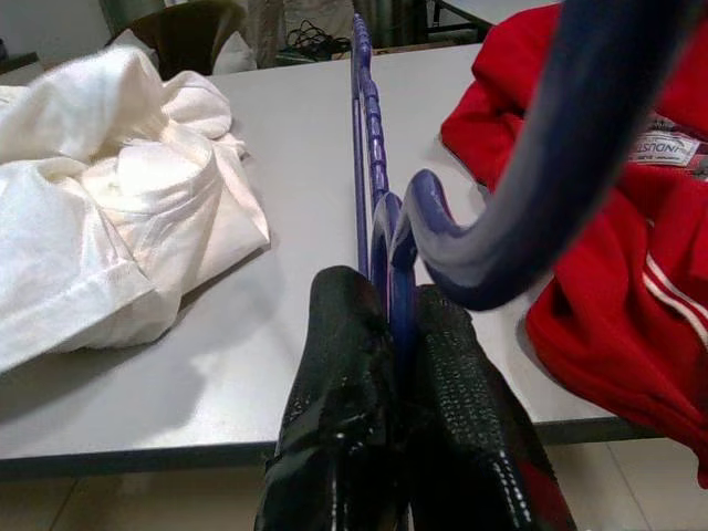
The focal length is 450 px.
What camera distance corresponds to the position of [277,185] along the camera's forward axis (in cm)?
36.5

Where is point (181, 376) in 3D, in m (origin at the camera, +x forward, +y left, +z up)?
(0.214, 0.081, -0.055)

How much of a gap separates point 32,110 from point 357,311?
0.253 meters

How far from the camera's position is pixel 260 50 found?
128.2 centimetres

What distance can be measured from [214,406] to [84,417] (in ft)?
0.194

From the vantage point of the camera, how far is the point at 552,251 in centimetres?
4.4

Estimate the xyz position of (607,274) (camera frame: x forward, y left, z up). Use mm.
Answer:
(194, -112, -6)

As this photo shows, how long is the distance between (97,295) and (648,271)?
0.250m

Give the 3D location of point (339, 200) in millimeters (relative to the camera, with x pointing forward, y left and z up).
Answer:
(332, 9, 45)

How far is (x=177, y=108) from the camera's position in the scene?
1.374ft

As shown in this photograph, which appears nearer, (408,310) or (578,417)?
(408,310)

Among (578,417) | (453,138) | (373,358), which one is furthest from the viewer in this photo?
(453,138)

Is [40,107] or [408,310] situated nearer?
[408,310]

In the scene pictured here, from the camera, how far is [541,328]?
0.192m

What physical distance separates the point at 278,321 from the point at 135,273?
7.5 centimetres

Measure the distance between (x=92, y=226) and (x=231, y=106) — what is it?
0.384 m

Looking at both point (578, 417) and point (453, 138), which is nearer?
point (578, 417)

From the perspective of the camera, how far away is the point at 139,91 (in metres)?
0.272

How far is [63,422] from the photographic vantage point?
20.0 cm

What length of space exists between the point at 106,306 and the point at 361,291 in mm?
176

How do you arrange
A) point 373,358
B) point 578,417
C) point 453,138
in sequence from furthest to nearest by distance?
point 453,138, point 578,417, point 373,358

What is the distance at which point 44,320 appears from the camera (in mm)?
187

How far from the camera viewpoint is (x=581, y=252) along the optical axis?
0.674ft
